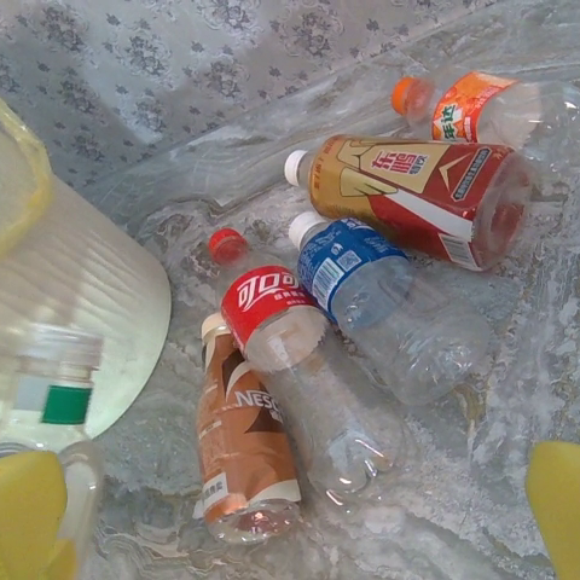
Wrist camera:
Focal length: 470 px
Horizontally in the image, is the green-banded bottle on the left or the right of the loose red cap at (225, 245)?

left

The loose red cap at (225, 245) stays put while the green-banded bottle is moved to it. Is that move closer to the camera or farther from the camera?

farther

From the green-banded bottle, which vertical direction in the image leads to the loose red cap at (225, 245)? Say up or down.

up

